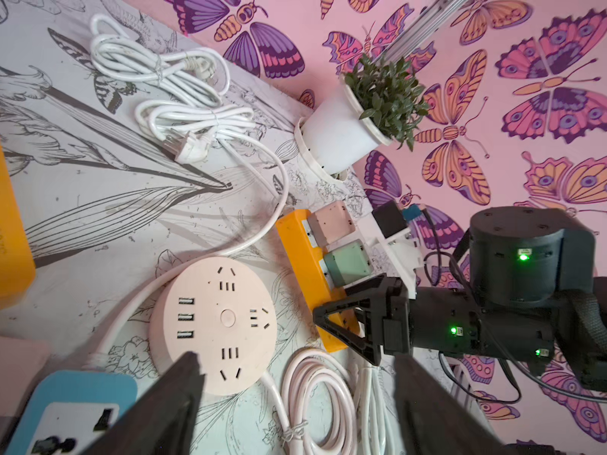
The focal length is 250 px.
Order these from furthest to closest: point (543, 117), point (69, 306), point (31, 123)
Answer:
point (543, 117) > point (31, 123) > point (69, 306)

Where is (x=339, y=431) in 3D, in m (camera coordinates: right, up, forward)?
(0.038, -0.205, 0.279)

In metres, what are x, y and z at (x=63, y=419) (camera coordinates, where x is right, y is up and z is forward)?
(-0.128, -0.096, 0.135)

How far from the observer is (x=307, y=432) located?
0.24 m

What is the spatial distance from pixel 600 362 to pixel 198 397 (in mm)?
251

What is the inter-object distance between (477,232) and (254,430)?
24.4cm

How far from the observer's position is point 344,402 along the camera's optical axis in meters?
0.29

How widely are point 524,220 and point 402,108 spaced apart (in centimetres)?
28.7

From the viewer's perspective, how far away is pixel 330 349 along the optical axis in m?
0.29

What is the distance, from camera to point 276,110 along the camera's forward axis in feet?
1.72

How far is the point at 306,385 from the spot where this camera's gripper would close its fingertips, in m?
0.20

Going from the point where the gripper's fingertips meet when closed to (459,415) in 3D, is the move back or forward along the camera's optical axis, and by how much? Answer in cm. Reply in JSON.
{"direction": "back", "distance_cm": 2.9}

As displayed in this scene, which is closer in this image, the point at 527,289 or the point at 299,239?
the point at 527,289

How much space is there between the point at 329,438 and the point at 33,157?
358 millimetres

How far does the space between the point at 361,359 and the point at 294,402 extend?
0.12m

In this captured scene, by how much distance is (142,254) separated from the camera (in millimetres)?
220

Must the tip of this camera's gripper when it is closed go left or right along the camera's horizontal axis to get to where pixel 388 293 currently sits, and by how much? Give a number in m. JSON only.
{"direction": "right", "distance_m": 0.081}

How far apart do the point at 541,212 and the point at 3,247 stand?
36.4 cm

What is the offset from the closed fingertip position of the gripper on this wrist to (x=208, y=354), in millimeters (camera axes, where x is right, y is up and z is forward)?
(-72, -42, 99)

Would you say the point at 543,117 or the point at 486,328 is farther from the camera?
the point at 543,117

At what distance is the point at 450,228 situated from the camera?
0.61m

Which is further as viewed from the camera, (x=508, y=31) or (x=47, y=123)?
(x=508, y=31)

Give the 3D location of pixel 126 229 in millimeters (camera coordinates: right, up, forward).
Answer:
(-153, -2, 218)

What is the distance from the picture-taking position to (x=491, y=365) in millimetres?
572

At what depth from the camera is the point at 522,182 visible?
21.07 inches

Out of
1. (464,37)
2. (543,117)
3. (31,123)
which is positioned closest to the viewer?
(31,123)

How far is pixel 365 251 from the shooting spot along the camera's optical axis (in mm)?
285
